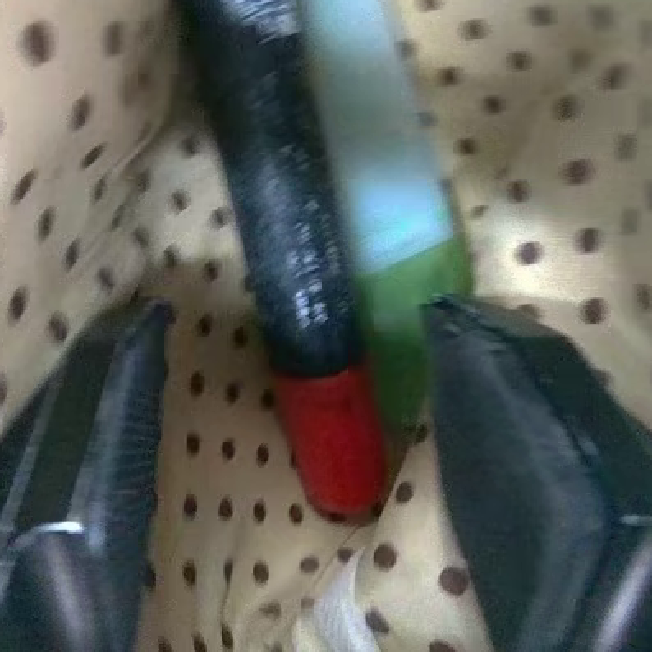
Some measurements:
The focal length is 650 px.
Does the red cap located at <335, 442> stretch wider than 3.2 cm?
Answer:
no
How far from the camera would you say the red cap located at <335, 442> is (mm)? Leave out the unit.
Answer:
110
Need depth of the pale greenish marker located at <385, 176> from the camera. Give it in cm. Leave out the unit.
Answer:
11.3
